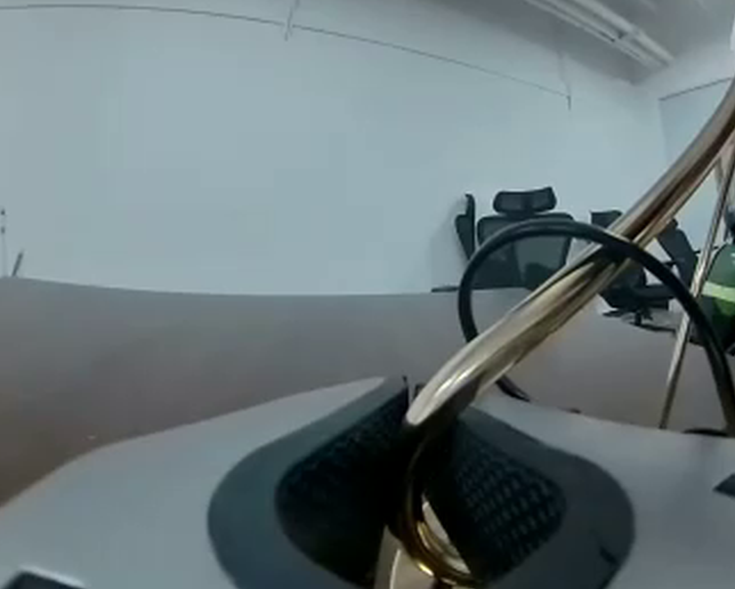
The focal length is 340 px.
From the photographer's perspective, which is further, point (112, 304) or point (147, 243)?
point (147, 243)

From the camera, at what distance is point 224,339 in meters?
0.395

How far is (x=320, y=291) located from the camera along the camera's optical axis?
6.058 feet

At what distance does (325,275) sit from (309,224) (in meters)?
0.277

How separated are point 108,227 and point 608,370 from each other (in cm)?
191.2

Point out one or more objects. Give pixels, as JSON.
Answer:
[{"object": "brass stem", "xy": [560, 297]}]

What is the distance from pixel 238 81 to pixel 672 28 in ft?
12.942

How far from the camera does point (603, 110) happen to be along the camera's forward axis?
2364 mm

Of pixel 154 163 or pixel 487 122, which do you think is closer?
pixel 154 163

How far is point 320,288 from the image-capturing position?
184.7cm

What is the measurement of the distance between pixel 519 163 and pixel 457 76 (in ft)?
2.469

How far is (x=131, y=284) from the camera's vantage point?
1559mm

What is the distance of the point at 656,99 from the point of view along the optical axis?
7.749ft

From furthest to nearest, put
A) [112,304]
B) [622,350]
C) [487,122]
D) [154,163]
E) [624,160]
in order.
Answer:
[624,160]
[487,122]
[154,163]
[112,304]
[622,350]

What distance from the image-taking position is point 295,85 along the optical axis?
1.592m

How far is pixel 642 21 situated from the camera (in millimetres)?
2098

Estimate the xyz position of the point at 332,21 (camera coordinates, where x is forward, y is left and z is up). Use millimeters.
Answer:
(1565, 254, 1518)

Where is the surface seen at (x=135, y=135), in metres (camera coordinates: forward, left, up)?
(1.417, 1.148, 0.694)
